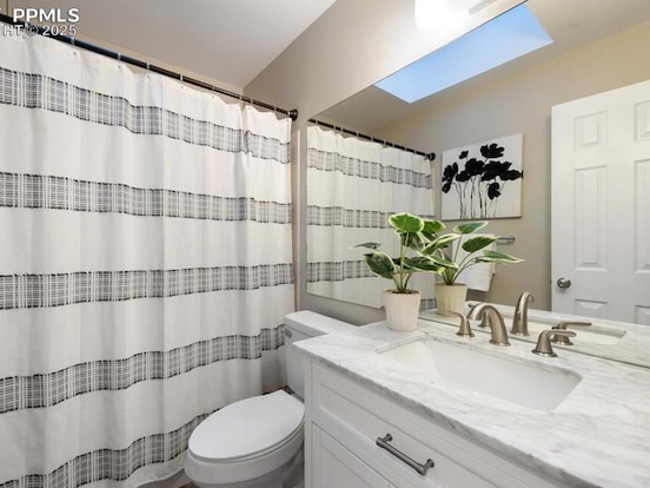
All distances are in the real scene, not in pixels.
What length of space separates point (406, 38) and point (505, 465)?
4.66ft

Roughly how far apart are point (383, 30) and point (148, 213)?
4.31ft

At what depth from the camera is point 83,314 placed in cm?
113

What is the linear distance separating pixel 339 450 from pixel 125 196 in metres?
1.23

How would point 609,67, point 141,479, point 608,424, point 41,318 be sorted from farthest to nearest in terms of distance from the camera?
point 141,479, point 41,318, point 609,67, point 608,424

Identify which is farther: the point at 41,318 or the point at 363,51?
the point at 363,51

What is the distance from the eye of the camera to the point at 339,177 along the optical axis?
1599 mm

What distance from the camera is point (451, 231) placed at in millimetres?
1146

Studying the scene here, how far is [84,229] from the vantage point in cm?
113

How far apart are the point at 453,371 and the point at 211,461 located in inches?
33.8

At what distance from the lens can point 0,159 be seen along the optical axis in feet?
3.19

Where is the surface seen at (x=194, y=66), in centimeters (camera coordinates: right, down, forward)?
(-90, -122, 201)

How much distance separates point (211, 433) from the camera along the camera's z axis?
1.11m

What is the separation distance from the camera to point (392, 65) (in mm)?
1305

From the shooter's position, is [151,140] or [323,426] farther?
[151,140]

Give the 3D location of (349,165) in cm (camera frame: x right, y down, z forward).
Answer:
(12, -41, 156)

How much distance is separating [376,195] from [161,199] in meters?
0.98

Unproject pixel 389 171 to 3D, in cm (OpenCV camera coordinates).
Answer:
(29, -33, 138)

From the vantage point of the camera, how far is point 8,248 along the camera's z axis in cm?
99

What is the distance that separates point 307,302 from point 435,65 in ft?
4.28

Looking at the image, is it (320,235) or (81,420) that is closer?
(81,420)

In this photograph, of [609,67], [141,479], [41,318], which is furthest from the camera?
[141,479]

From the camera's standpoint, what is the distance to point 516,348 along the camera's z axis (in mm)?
893
